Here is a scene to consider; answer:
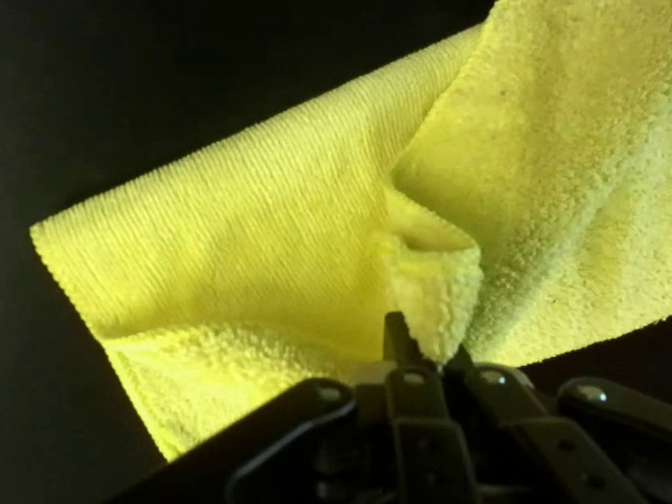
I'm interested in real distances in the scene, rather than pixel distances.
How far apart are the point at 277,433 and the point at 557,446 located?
4.7 cm

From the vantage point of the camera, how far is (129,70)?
18.7 cm

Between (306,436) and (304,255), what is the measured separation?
0.305 ft

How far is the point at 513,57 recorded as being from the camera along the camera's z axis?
187mm

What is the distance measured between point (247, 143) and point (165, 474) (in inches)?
4.83

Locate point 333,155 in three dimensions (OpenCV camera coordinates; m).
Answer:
(-0.001, -0.031, 0.196)

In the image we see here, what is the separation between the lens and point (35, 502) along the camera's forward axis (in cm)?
23.5

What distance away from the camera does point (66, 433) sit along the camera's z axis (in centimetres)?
22.6

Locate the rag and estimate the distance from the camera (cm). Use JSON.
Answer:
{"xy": [495, 168], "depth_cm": 18.8}

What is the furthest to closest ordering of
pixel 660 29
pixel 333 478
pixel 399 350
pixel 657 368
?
pixel 657 368 > pixel 660 29 > pixel 399 350 > pixel 333 478

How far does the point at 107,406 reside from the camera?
0.738ft

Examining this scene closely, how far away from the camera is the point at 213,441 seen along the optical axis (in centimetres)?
10.4

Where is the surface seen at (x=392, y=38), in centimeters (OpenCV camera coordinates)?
(1.9, -7.2, 20.5)

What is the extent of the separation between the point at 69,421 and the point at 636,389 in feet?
0.77

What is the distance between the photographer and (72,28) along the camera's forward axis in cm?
17.9

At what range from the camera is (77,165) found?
0.19 meters

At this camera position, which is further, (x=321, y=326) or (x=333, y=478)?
(x=321, y=326)

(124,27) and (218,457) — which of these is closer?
(218,457)
